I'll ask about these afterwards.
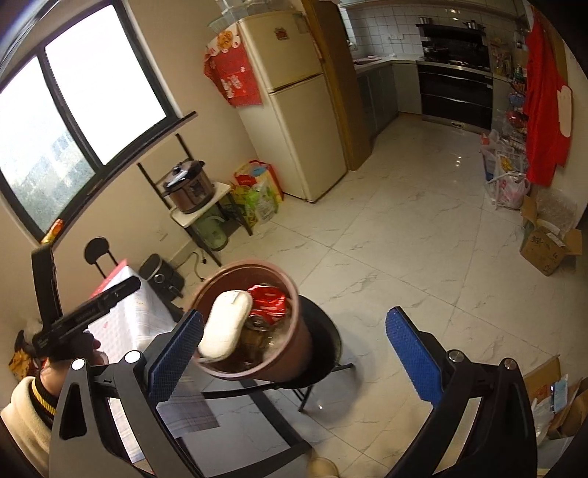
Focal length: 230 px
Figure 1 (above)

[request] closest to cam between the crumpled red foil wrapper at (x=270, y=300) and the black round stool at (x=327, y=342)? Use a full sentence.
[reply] Between the crumpled red foil wrapper at (x=270, y=300) and the black round stool at (x=327, y=342), the one more in the foreground is the crumpled red foil wrapper.
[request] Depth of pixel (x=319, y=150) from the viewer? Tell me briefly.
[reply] Along the camera's viewing axis, pixel (x=319, y=150) is 4.8ft out.
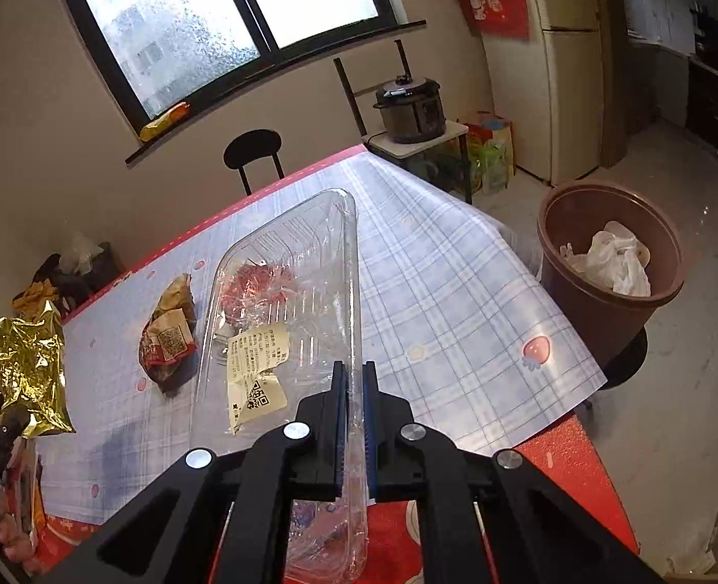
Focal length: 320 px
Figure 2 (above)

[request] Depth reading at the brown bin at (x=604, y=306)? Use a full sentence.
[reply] Judging by eye, the brown bin at (x=604, y=306) is 1.0ft from the camera.
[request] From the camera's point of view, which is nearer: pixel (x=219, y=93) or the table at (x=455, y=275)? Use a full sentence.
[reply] Of pixel (x=219, y=93) and the table at (x=455, y=275), the shallower in depth is the table at (x=455, y=275).
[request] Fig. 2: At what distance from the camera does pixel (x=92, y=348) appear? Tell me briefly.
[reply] The camera sees pixel (x=92, y=348) at a depth of 1.7ft.
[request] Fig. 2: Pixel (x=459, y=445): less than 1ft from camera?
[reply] Yes
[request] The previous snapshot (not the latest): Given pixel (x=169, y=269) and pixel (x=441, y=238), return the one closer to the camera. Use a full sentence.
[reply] Between pixel (x=169, y=269) and pixel (x=441, y=238), the one closer to the camera is pixel (x=441, y=238).
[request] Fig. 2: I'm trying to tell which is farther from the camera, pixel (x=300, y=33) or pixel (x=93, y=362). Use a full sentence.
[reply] Measured from the camera, the farther of pixel (x=300, y=33) and pixel (x=93, y=362) is pixel (x=300, y=33).
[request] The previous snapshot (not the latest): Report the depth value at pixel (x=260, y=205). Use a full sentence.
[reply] From where the picture was taken, pixel (x=260, y=205) is about 5.2ft away.
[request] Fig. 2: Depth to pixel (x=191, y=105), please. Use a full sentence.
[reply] From where the picture was taken, pixel (x=191, y=105) is about 3.6ft away.
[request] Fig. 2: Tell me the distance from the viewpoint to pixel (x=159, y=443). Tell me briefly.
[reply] Pixel (x=159, y=443) sits 1.0ft from the camera.
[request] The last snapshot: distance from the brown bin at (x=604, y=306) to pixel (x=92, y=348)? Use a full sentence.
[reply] Pixel (x=92, y=348) lies at a distance from the brown bin at (x=604, y=306) of about 3.0ft.
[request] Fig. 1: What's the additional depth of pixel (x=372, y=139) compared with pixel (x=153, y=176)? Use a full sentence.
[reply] The depth offset of pixel (x=372, y=139) relative to pixel (x=153, y=176) is 2.5ft.
